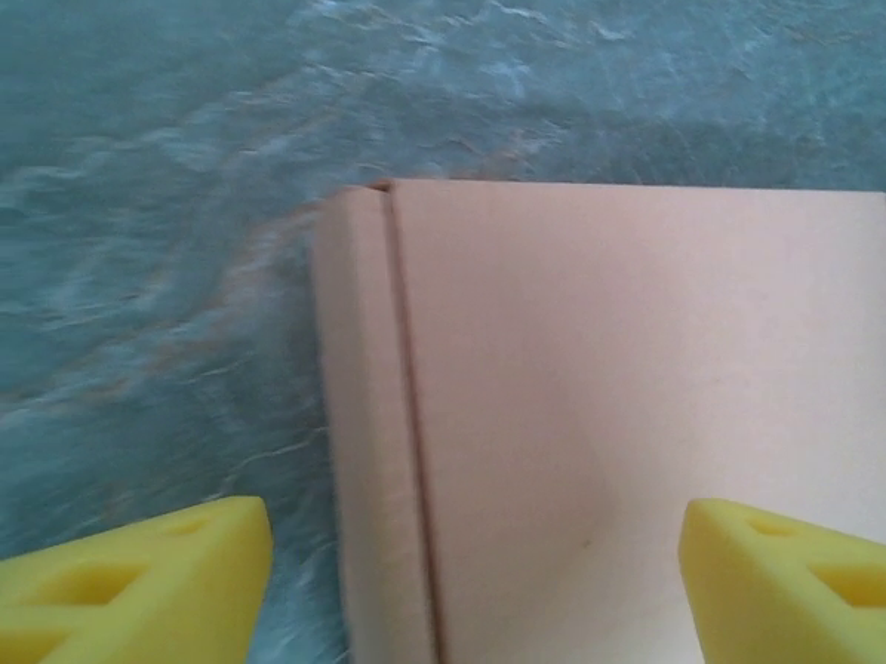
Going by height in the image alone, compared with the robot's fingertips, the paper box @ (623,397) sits higher.
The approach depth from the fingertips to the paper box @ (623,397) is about 0.8in.
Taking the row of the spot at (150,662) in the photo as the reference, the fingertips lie above it.
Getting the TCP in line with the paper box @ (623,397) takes 1.1in to the right and 0.4in up.
